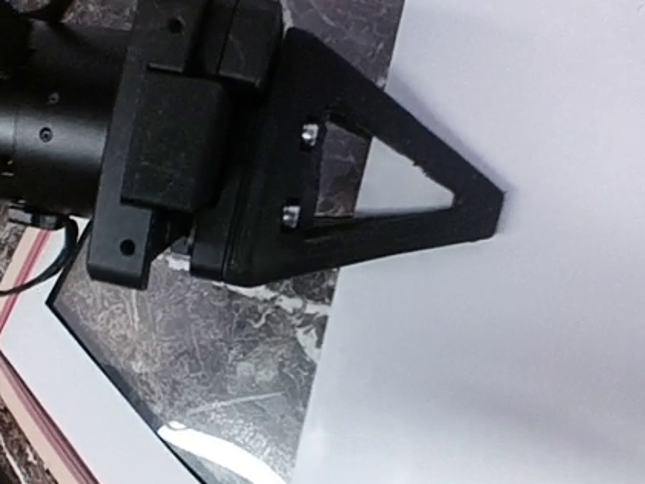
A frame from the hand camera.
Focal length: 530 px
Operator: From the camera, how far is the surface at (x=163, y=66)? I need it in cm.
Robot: 9.5
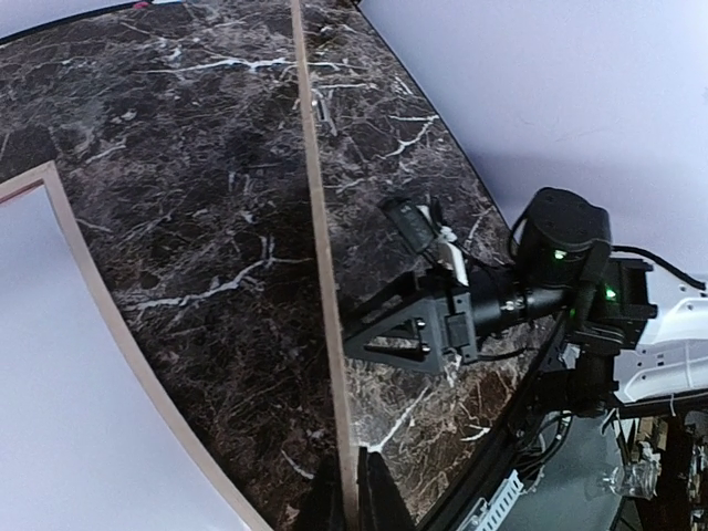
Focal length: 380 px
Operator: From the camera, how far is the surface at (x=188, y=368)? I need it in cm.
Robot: 29.0
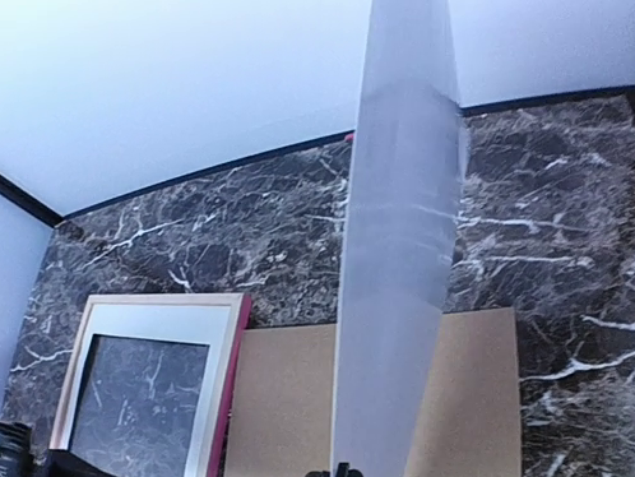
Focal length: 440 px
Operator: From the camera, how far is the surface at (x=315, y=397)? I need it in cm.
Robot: 42.1
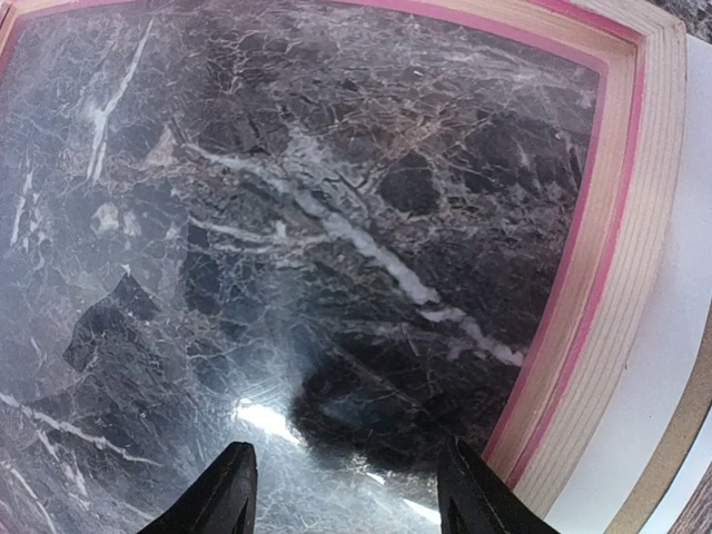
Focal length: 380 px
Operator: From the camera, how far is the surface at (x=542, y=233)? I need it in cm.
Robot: 9.5
